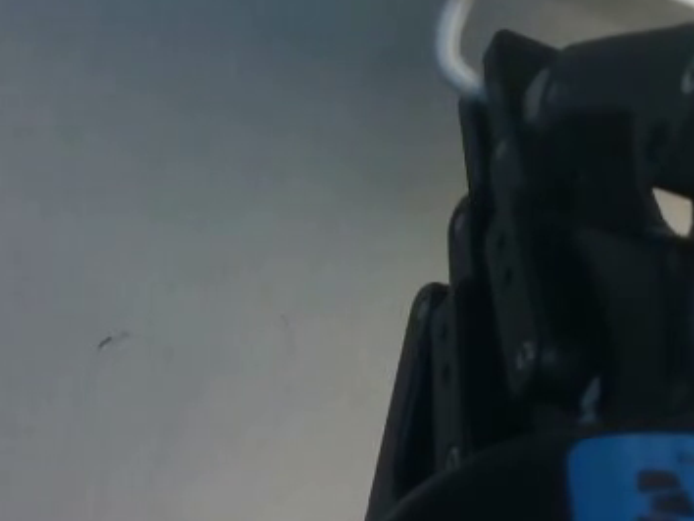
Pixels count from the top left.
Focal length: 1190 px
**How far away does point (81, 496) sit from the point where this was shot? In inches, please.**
Close to 21.7 inches.

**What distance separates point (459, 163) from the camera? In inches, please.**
Approximately 21.1 inches.

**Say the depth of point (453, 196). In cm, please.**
It's roughly 53.8 centimetres from the lens.

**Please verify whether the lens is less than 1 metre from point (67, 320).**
Yes

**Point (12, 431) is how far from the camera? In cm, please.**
Roughly 54.6 centimetres.

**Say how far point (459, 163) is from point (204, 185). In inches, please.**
4.5 inches or so.

